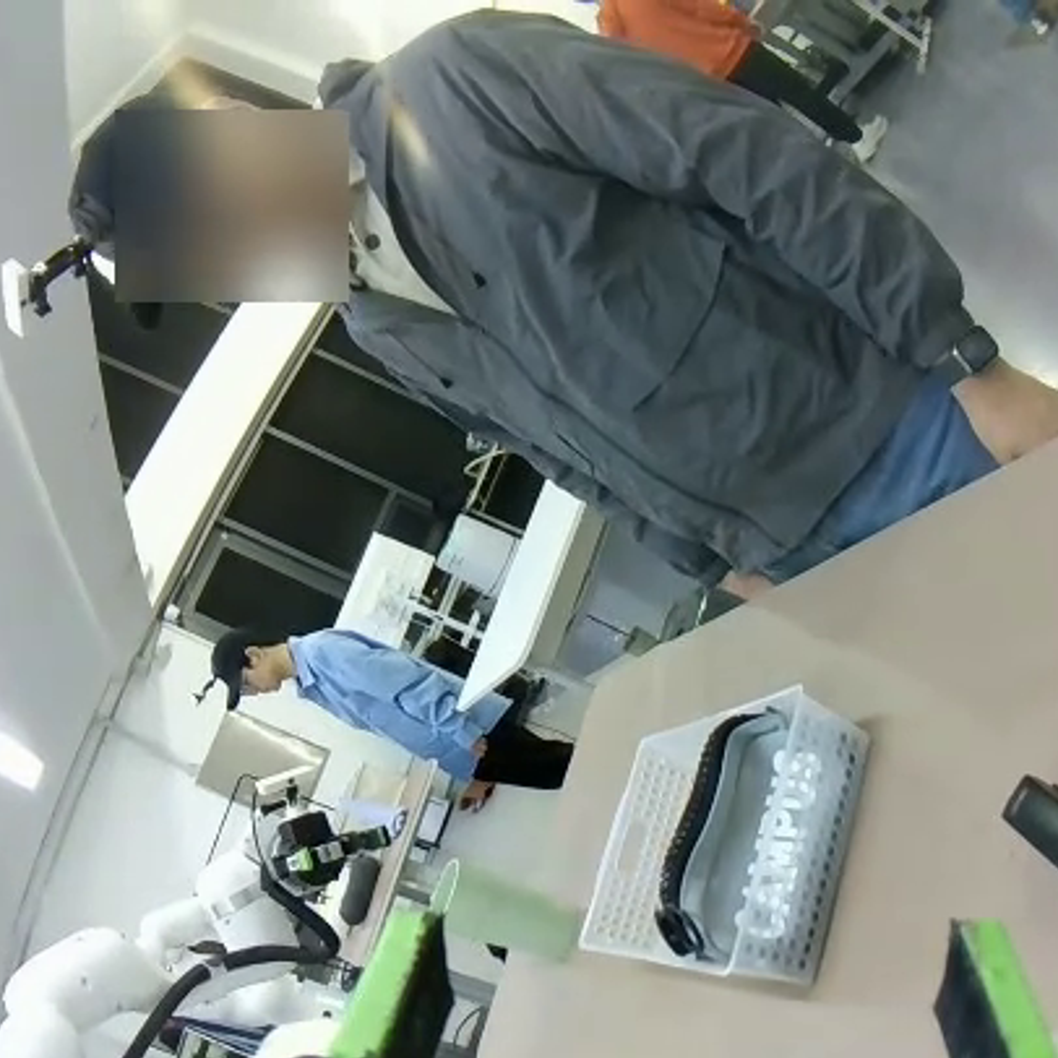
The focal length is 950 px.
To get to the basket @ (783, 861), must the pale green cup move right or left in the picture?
Right

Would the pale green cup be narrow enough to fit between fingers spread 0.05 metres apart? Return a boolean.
False

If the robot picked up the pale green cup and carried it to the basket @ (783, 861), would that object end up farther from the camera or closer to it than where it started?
Closer

